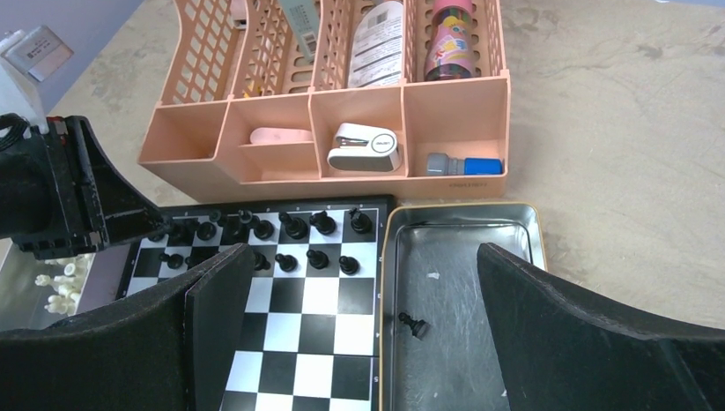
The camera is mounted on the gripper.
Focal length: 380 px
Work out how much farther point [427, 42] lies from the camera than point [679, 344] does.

~362 mm.

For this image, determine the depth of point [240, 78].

~371 mm.

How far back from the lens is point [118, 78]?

~551 mm.

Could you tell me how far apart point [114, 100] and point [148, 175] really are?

~157 mm.

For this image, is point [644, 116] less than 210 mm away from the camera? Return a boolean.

False

